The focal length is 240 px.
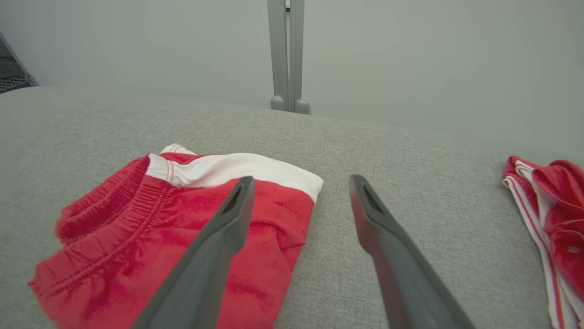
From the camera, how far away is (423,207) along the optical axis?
0.215m

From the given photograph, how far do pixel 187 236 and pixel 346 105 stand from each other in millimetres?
544

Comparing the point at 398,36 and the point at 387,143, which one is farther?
the point at 398,36

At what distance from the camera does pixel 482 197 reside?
225 millimetres

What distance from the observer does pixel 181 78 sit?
2.246ft

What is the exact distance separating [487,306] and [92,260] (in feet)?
0.797

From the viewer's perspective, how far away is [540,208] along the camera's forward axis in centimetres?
20.2

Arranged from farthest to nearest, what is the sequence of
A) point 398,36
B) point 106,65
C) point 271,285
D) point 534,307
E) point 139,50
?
point 106,65
point 139,50
point 398,36
point 534,307
point 271,285

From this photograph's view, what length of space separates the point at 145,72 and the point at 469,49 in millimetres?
831

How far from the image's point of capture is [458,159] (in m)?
0.271

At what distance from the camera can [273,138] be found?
0.291 m

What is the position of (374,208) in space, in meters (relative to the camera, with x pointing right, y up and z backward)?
(0.031, -0.017, -0.091)

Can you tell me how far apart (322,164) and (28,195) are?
0.293m

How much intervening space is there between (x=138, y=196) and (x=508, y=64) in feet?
2.127

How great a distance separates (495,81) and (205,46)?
66.8 centimetres

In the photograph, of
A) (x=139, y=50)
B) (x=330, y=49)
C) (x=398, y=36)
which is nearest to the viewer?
(x=398, y=36)

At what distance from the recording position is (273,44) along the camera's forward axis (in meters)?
0.556

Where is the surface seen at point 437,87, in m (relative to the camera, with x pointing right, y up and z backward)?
(0.322, 0.170, -0.519)

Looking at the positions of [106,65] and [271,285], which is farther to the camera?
[106,65]

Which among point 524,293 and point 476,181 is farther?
point 476,181

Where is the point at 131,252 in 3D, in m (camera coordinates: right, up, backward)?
(-0.092, -0.050, -0.134)

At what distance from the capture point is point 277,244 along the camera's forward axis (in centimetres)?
14.9

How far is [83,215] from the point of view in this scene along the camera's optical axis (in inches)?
5.47
